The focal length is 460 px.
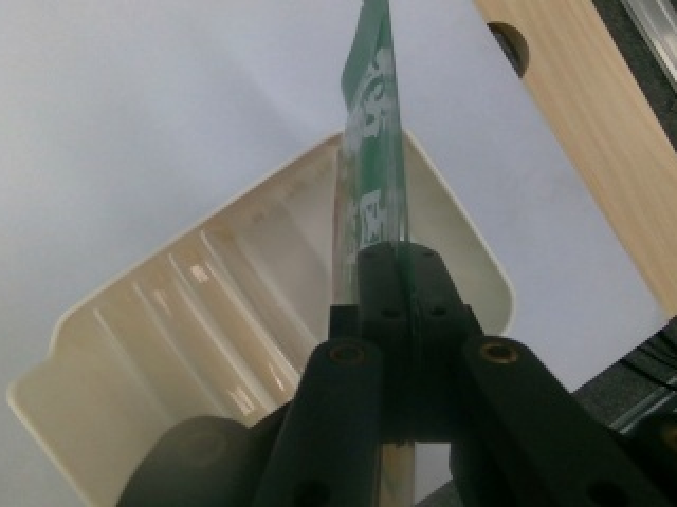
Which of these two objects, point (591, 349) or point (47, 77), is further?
point (591, 349)

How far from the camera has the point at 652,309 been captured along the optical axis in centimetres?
32.8

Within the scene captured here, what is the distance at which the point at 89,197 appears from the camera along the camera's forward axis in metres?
0.308

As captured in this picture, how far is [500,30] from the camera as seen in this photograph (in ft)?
1.118

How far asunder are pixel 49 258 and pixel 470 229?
27.0 cm

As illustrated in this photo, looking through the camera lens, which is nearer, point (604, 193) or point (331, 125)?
point (331, 125)

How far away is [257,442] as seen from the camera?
6.1 cm

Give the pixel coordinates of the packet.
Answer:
[369, 159]

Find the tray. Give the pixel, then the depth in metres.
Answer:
[225,307], 0.308 metres

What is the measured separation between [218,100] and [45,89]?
0.111 m

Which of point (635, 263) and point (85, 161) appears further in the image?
point (635, 263)

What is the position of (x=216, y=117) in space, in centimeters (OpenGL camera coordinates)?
(-8.1, 9.1, -30.9)

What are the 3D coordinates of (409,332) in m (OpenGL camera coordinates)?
(0.013, -0.015, -0.085)

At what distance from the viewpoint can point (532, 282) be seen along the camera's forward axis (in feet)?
1.065

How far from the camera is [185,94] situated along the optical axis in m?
0.307

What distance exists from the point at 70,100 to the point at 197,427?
313mm

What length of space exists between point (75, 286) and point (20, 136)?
4.06 inches

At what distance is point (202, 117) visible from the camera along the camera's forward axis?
12.14 inches

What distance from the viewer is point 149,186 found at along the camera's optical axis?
1.015 ft
